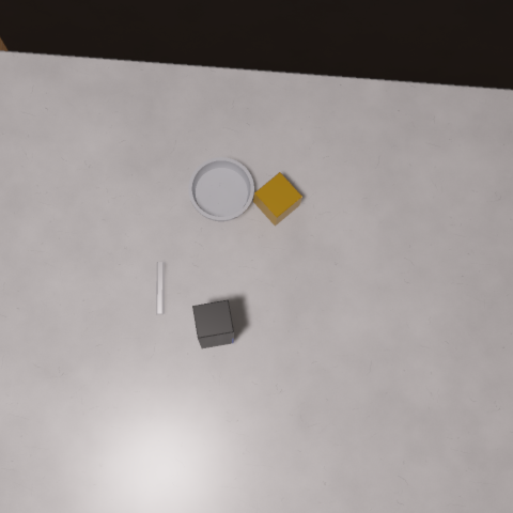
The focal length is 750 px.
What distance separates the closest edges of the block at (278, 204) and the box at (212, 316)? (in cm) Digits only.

8.7

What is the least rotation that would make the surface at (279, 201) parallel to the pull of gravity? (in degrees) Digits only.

90

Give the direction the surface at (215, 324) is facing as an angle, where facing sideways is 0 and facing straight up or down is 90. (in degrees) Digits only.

90

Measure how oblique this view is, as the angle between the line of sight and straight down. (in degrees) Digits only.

13

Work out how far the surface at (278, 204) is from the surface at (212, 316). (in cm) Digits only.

12.6

